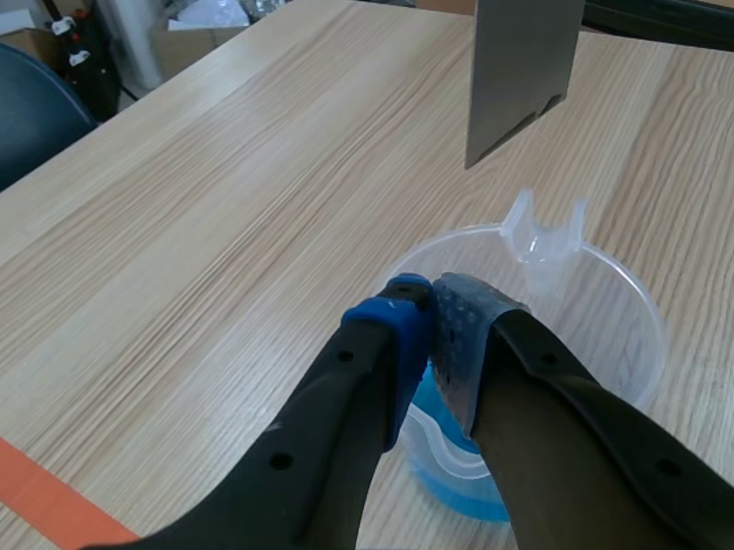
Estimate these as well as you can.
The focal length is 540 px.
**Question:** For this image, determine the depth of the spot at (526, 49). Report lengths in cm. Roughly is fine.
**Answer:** 13 centimetres

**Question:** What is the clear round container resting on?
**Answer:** The clear round container is on the table.

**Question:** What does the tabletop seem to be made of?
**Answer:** Wood or wood-look laminate

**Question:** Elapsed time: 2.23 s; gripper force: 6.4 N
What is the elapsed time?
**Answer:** The elapsed time is 2.23 s.

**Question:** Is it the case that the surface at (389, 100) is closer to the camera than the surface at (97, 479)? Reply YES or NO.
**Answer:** NO

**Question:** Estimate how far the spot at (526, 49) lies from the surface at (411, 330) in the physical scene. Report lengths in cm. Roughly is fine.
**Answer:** 8 centimetres

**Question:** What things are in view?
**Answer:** Gripper fingers, clear plastic container, table, grey metal plate, orange strip, dark blue chair

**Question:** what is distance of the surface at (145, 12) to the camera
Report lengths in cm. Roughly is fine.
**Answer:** 208 centimetres

